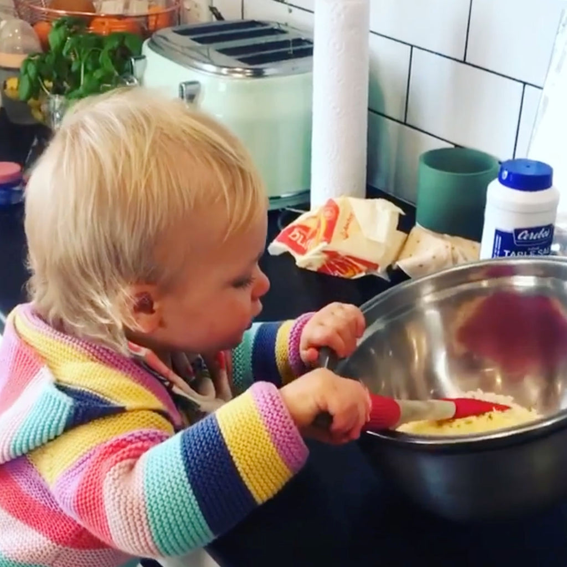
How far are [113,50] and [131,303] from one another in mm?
724

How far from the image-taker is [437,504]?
0.64 meters

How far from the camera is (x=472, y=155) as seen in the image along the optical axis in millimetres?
1065

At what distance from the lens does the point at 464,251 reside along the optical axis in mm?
996

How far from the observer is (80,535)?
0.72 m

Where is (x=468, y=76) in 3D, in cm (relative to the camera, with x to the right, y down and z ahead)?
(21, -23, 106)

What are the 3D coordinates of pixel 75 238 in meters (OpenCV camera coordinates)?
(-0.15, -0.03, 0.67)

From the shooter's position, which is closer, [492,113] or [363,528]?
[363,528]

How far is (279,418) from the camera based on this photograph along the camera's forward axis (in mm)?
646

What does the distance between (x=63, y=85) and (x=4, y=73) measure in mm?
227

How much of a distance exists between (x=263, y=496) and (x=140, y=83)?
0.80 metres

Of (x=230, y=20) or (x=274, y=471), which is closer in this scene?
(x=274, y=471)

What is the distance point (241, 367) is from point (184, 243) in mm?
219

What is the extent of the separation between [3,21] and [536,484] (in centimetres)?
124

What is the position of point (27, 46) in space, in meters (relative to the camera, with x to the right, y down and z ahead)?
(-0.41, -0.38, 1.50)

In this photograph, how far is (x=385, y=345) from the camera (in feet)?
2.68

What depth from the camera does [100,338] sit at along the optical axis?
72 cm

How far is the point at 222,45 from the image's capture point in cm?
123

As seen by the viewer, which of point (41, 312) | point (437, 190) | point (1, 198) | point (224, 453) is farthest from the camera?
point (1, 198)

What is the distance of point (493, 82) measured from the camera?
103cm

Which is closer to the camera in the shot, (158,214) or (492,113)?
(158,214)

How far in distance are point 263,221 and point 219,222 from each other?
0.15ft

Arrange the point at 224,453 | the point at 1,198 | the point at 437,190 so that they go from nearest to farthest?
1. the point at 224,453
2. the point at 437,190
3. the point at 1,198
